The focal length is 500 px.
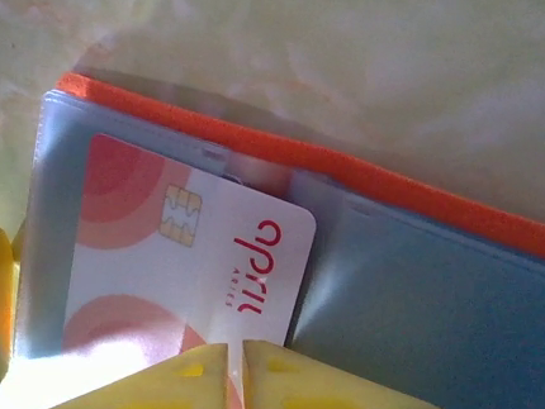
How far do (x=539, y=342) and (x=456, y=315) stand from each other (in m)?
0.012

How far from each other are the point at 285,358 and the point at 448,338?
2.7 cm

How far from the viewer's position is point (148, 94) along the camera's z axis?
110 mm

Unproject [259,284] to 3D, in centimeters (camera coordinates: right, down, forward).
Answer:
(-0.3, 1.6, 9.8)

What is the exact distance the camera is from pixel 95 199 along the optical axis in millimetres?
114

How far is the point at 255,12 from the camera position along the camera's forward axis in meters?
0.095

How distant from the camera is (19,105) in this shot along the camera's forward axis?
13.2 centimetres

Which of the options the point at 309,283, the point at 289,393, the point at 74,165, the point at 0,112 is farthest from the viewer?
the point at 0,112

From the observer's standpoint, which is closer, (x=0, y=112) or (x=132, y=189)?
(x=132, y=189)

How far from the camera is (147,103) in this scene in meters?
0.108

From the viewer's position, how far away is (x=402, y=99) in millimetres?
86

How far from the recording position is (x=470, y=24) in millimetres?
79

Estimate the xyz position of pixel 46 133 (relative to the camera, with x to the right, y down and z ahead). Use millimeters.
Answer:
(-56, -18, 117)

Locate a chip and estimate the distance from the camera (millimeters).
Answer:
[181,213], 103 millimeters

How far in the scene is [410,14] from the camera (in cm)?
8.2

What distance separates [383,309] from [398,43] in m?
0.046

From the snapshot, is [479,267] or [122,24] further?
[122,24]
